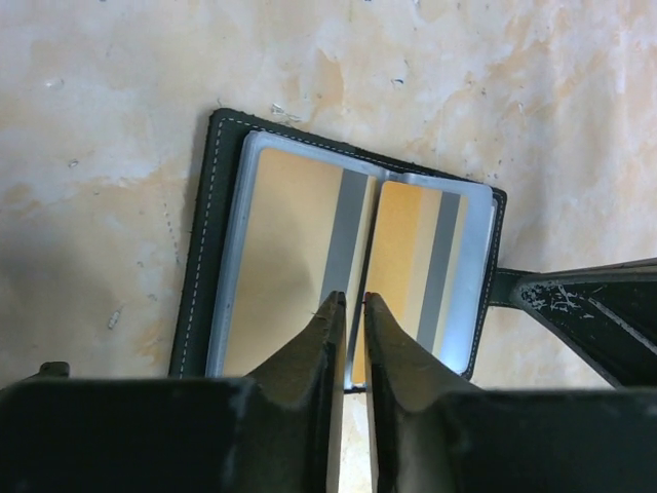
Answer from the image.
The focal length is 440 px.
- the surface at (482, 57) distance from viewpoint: 8.2 inches
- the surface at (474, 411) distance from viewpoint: 1.5 inches
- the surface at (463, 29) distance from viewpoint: 7.9 inches
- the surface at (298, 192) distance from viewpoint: 6.3 inches
